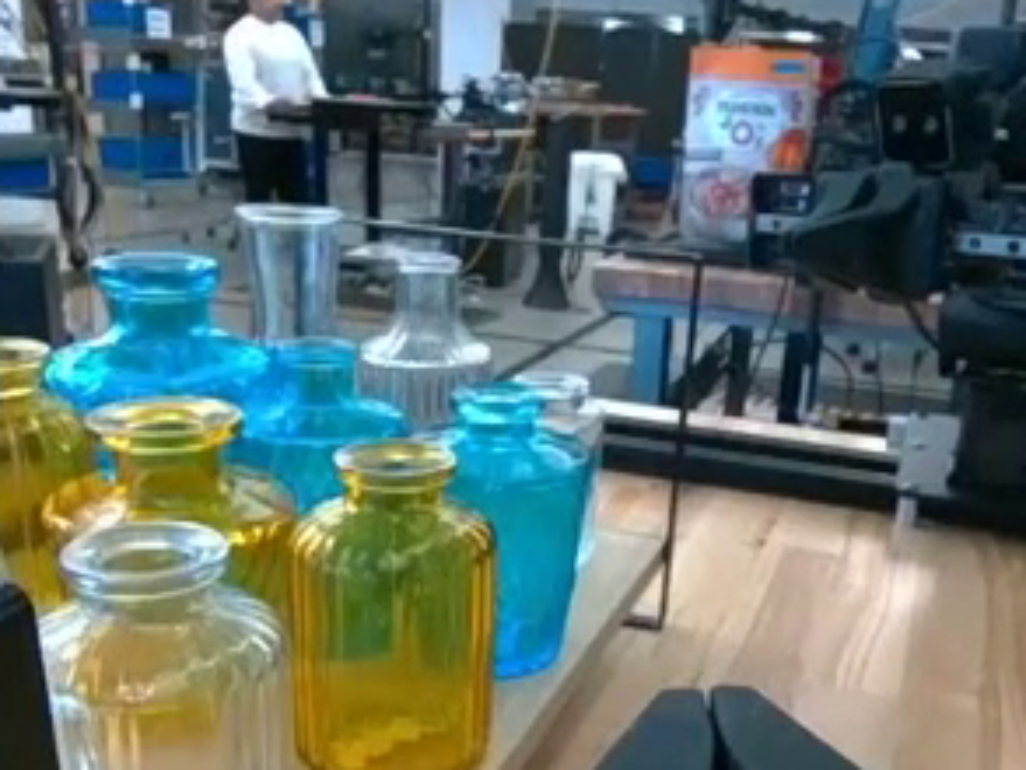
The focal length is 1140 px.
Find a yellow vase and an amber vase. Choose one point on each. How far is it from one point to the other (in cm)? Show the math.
Yellow vase: pixel (390, 551), depth ≈ 31.8 cm
Amber vase: pixel (166, 435), depth ≈ 32.5 cm
Offset across the image ≈ 7.4 cm
Depth offset = 32.5 - 31.8 = 0.7 cm
Straight-line distance = √(offset across the image² + depth offset²) = √(7.4² + 0.7²) = 7.4 cm
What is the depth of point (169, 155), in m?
4.727
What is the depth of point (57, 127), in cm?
444.0
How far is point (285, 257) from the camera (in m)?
0.512
